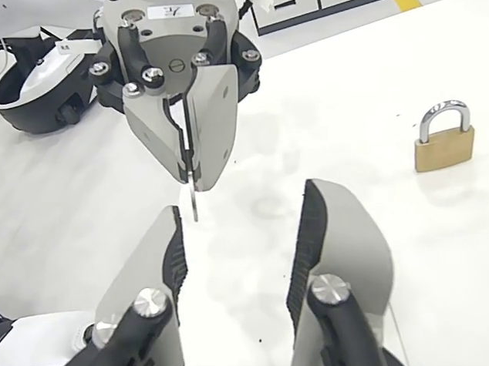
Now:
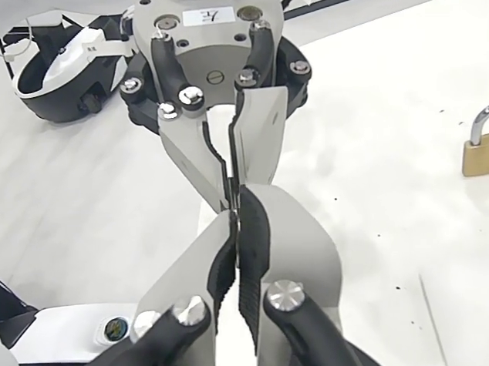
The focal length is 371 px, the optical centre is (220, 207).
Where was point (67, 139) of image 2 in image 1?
[44, 150]
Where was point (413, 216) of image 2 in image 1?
[370, 208]
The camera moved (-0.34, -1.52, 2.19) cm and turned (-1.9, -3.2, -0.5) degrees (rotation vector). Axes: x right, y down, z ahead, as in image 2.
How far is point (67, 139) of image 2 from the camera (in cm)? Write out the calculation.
Match in image 1: (44, 150)
Lens distortion: small
Without the rotation = (44, 150) rotated by (1.9, 3.2, 0.5) degrees = (68, 137)
Disparity in y = 137 - 139 = -2 px, too small to triangulate
Depth ≈ 249.1 cm
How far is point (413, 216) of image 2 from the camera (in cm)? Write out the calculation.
Match in image 1: (370, 208)
Lens distortion: small
Without the rotation = (370, 208) rotated by (1.9, 3.2, 0.5) degrees = (395, 197)
Disparity in y = 197 - 216 = -19 px
Pixels from centre = 197 - 207 = -10 px
Depth = (focal length · move down - pixels from centre · move ahead) / disparity = (371 · (-1.52) - (-10) · 2.19) / (-19) = (-563.92 - (-21.9)) / (-19) = -542.02 / (-19) = 28.5 cm
